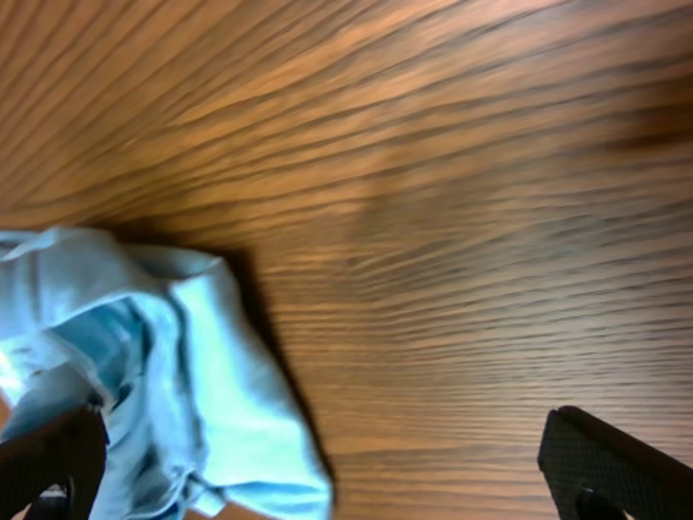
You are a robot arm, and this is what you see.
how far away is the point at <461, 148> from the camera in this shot The depth is 142 mm.
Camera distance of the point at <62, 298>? Depth: 169 mm.
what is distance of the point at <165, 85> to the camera Depth: 179 mm.
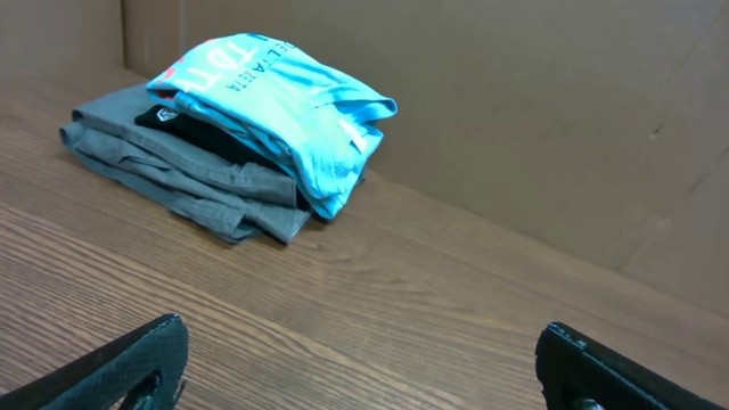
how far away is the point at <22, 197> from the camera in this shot The depth is 322 mm.
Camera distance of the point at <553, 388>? Depth: 89 mm.
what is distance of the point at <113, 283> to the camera Depth: 283 mm.
